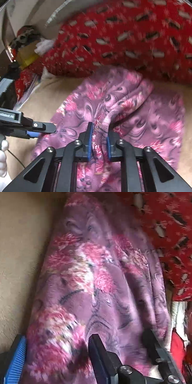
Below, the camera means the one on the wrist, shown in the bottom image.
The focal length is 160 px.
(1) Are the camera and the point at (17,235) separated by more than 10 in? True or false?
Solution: False
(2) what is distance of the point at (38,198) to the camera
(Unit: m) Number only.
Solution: 0.199
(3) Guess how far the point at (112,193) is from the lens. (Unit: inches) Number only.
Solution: 10.5
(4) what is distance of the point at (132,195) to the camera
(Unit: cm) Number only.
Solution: 27.4
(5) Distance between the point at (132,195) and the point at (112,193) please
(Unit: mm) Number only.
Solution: 40
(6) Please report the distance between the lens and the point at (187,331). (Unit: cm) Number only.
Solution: 79.5
